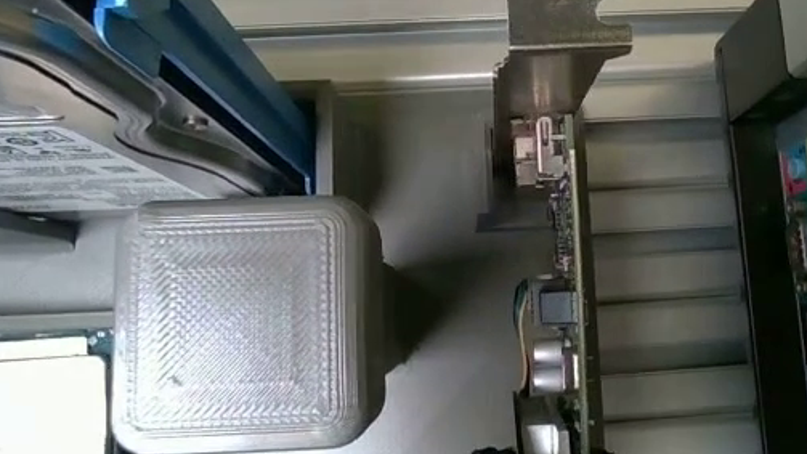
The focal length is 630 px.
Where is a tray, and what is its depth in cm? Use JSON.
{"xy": [435, 372], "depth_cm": 20.7}
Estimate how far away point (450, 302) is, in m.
0.210
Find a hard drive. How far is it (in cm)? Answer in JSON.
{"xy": [64, 148], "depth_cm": 12.4}
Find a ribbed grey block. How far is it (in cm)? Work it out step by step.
Location: (243, 324)
Opposite edges: (241, 199), (251, 451)
Apparent span = √((251 − 241)² + (451 − 199)²) = 252 px
True span ≈ 2.8 cm
Depth = focal length × true span / apparent span = 630 × 2.8 / 252 = 7.0 cm
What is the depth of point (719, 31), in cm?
23.0
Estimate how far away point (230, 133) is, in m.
0.135
